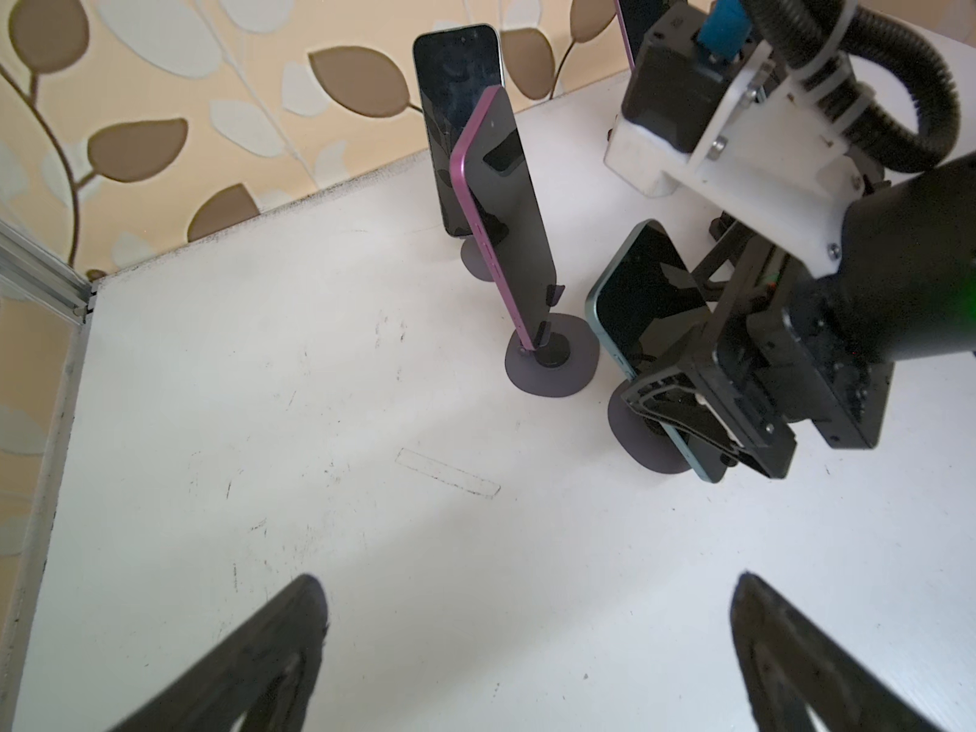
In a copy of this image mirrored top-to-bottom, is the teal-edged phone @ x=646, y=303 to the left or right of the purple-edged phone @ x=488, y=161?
right

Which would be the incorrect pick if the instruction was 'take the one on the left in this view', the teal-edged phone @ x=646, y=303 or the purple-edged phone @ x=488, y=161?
the teal-edged phone

